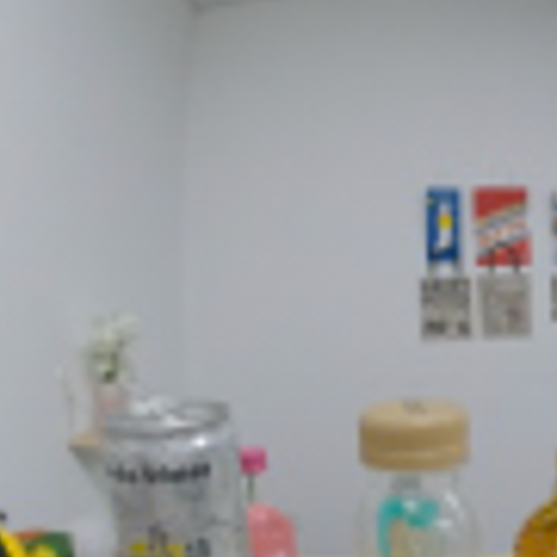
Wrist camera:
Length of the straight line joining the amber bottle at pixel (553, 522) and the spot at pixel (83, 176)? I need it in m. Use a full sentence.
Measured in 3D, the distance from the amber bottle at pixel (553, 522) to the spot at pixel (83, 176) is 1.512 m.
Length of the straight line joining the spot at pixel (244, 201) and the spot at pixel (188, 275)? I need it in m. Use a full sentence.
Measured in 3D, the distance from the spot at pixel (244, 201) to the spot at pixel (188, 275) is 0.367 m.
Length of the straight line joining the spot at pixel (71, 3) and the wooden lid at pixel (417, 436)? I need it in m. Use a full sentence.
Measured in 3D, the distance from the spot at pixel (71, 3) to the wooden lid at pixel (417, 436) is 1.607 m.
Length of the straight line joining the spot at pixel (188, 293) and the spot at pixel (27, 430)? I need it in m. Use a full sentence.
Measured in 3D, the distance from the spot at pixel (188, 293) to the spot at pixel (27, 430) is 1.060 m.
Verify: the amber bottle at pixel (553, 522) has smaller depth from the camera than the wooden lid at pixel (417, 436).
Nope.
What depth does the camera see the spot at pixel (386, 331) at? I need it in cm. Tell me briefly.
The spot at pixel (386, 331) sits 197.2 cm from the camera.
